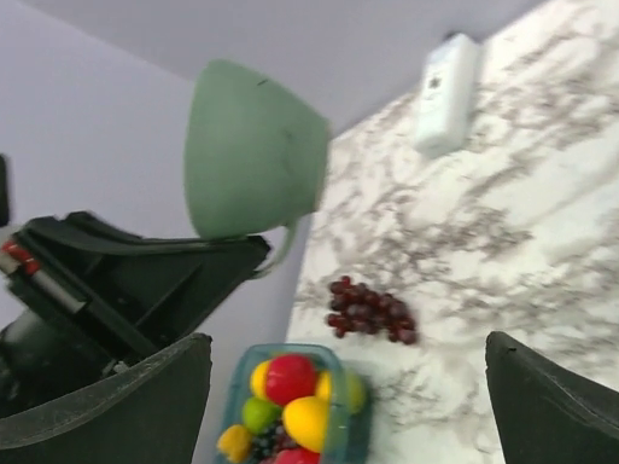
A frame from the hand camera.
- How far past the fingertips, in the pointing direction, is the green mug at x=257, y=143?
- about 11.7 centimetres
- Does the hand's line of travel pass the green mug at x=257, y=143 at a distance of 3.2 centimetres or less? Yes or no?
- no
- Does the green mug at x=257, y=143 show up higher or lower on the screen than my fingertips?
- higher
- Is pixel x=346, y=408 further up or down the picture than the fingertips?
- down
